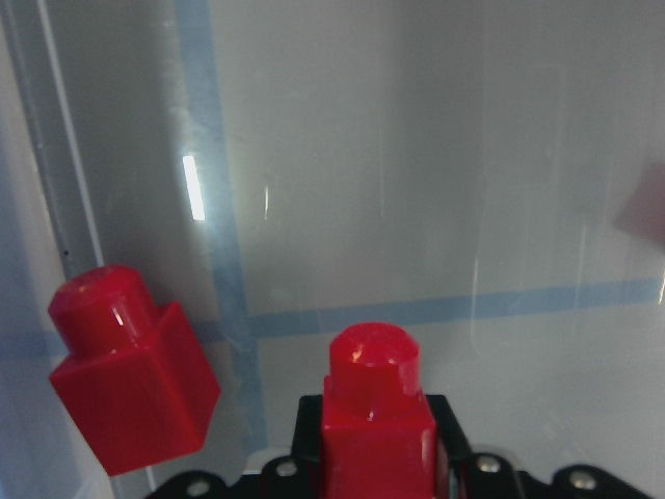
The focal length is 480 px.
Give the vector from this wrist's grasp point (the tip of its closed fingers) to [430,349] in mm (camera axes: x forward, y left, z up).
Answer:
(21, -23, 20)

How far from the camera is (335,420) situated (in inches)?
5.09

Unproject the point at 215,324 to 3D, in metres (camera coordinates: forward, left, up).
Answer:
(0.170, 0.042, -0.026)

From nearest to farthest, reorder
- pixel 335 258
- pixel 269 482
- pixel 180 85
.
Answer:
pixel 269 482, pixel 180 85, pixel 335 258

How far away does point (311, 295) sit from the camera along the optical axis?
0.170 meters

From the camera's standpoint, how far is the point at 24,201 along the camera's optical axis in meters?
0.150

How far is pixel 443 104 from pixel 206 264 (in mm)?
94

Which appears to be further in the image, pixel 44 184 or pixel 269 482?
pixel 44 184

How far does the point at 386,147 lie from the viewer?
0.157 metres

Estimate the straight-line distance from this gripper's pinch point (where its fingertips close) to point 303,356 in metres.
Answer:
0.035

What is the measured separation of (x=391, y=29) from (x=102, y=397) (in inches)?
5.38

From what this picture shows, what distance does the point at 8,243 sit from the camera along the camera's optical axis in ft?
0.493

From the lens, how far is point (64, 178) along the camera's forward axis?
0.497 feet

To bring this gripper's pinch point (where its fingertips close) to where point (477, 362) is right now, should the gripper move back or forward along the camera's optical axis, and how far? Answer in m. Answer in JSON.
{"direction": "forward", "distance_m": 0.024}

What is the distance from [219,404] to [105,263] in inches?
2.59

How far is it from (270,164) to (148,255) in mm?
51

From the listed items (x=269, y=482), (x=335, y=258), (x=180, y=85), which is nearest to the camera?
(x=269, y=482)

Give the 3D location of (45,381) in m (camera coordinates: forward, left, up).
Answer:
(0.167, 0.101, -0.045)

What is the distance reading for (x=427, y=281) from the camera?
173 mm

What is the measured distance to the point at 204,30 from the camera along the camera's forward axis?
14.3 centimetres

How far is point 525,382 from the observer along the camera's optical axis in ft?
0.620

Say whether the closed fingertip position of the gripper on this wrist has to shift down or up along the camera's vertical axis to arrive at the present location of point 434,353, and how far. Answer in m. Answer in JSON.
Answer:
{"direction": "up", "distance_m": 0.019}

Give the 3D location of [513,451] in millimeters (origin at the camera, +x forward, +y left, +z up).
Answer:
(198, -73, -82)

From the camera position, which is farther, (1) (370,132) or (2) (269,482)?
(1) (370,132)

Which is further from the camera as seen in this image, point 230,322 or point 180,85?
point 230,322

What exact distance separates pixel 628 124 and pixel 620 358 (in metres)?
0.090
